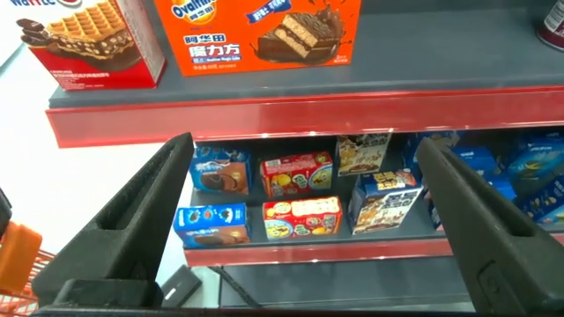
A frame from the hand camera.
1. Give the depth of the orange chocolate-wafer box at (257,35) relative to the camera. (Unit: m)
roughly 0.265 meters
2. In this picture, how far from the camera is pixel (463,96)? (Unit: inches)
roughly 10.8 inches
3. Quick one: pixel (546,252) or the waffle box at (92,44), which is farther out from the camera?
the waffle box at (92,44)
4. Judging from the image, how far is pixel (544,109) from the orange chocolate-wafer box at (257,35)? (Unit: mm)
roughly 289 millimeters
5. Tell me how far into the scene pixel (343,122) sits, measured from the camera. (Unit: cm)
roughly 28.5 centimeters
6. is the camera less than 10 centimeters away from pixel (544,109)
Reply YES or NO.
NO
